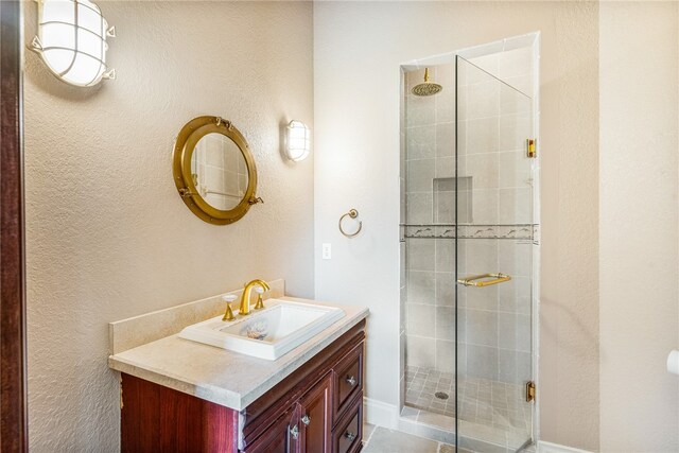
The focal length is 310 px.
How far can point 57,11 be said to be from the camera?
85 cm

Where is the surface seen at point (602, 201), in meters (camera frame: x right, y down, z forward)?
(1.31, -0.13, 1.54)

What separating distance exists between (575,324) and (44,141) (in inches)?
91.0

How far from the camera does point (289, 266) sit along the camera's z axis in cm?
195

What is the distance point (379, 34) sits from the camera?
6.57 ft

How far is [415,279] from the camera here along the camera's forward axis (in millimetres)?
2607

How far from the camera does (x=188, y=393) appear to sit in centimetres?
89

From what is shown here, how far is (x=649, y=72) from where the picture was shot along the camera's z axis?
1447 mm

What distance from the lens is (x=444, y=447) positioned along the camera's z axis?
180 cm

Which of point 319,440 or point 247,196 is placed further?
point 247,196

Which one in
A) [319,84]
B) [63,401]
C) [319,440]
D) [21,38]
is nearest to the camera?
[21,38]

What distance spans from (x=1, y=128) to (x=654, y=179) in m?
2.22

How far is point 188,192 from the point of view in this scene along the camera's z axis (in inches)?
50.6

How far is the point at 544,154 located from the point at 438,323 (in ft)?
5.02

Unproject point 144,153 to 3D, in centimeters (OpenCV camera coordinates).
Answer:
(-72, -27, 114)

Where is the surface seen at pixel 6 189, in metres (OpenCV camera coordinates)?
(-0.49, -0.06, 0.46)

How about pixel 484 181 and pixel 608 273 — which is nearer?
pixel 608 273

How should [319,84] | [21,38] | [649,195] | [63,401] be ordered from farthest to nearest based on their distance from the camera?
[319,84], [649,195], [63,401], [21,38]

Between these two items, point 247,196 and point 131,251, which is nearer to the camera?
point 131,251

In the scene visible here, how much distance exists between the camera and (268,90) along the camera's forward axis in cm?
178

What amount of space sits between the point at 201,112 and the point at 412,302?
2139mm

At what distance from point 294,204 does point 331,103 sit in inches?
30.1

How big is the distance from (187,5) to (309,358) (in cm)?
152
